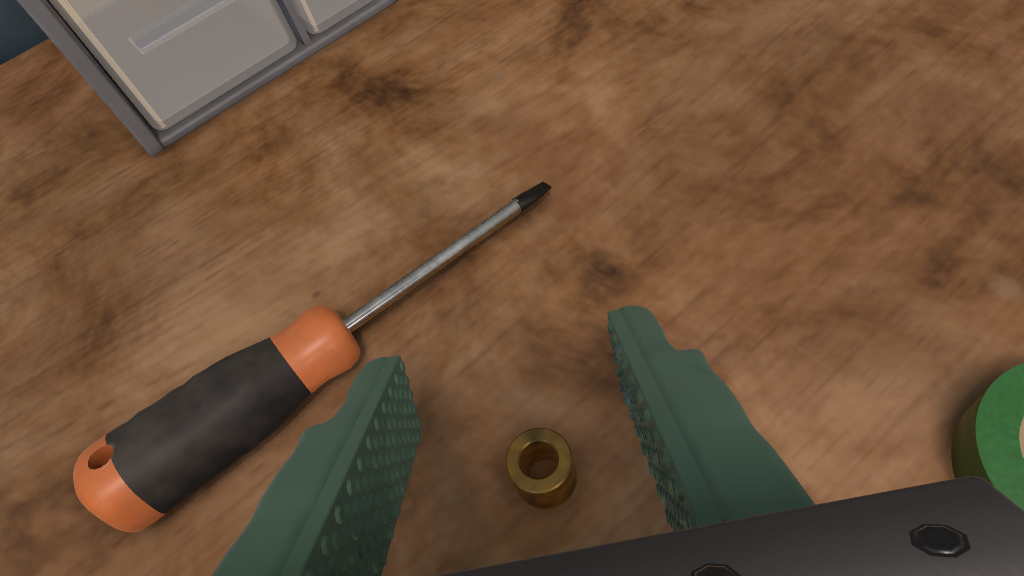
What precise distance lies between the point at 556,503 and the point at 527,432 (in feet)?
0.080

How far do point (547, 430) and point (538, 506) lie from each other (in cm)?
2.5

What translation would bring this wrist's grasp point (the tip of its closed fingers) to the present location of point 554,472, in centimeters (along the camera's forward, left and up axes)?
(2.2, -1.3, -3.3)

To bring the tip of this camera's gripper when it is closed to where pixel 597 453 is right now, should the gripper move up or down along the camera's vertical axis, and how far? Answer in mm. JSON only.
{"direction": "down", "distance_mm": 32}

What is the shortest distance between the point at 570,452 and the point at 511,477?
20 millimetres

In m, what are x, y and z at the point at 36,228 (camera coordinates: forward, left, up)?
(0.338, 0.238, 0.030)

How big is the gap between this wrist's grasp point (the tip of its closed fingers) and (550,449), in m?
0.045

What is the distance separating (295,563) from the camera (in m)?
0.101

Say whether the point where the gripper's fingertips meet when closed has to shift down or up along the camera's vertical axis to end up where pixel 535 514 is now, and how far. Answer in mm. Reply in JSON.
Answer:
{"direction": "down", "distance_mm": 50}

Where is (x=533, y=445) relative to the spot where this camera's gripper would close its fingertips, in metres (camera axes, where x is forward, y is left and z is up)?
(0.032, -0.007, -0.027)

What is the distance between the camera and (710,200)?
27.6 centimetres

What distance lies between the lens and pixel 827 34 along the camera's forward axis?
0.318 m

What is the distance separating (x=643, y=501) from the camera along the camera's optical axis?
0.706ft

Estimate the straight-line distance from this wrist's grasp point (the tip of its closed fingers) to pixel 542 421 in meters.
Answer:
0.058

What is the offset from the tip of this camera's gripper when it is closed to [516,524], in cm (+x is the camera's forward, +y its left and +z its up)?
(3.4, -0.1, -5.3)

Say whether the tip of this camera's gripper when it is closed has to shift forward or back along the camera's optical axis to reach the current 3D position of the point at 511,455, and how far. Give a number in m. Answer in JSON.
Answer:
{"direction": "forward", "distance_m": 0.028}

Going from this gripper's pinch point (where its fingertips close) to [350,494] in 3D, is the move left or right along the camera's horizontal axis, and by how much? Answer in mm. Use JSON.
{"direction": "left", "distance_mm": 30}

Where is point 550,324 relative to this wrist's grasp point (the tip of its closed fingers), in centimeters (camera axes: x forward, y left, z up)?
(7.2, -1.5, 0.9)

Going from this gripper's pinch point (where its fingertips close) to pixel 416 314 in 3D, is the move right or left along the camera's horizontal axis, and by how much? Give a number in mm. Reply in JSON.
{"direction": "left", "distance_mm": 38}

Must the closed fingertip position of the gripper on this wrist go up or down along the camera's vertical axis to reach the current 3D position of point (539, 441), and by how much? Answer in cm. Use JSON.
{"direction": "down", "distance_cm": 2.5}
